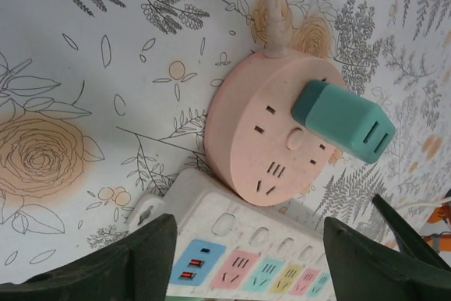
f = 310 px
The side of the image the plug must move toward to reach the long white power strip is the left.
The way the long white power strip must go, vertically in the frame, to land at the plug is up.
In the photo, the pink socket appears, relative to the plug, more to the left.
The vertical direction in the picture that takes the long white power strip to the pink socket is up.
